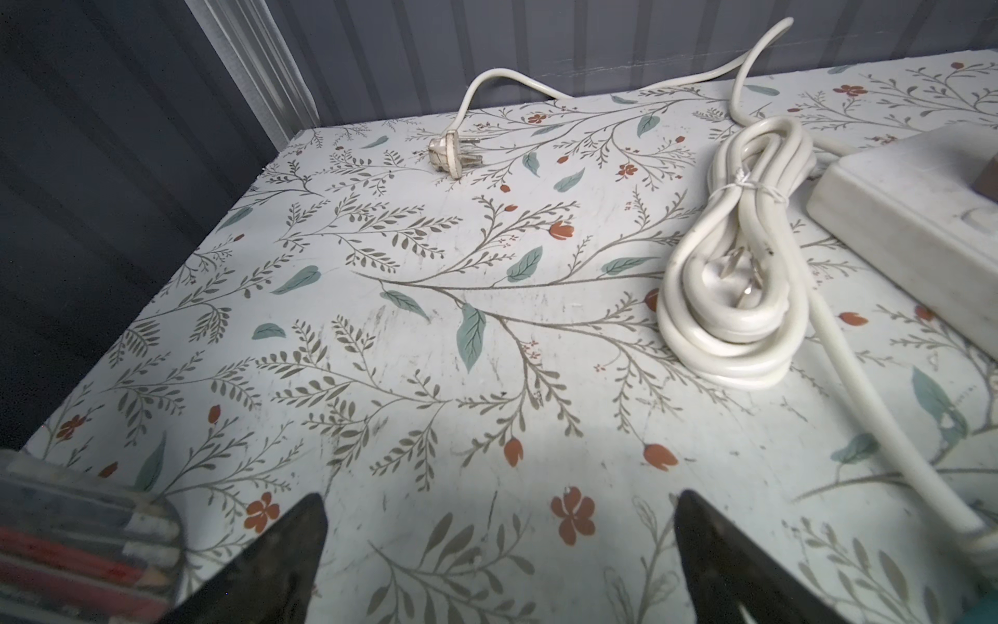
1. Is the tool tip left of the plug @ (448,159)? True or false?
false
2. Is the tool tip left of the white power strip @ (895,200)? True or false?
true
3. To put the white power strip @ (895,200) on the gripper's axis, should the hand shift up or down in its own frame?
Move up.
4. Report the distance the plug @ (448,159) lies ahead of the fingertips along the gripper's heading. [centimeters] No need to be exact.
Close to 21 cm.
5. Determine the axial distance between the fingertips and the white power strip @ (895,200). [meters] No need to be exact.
Still 0.10 m.
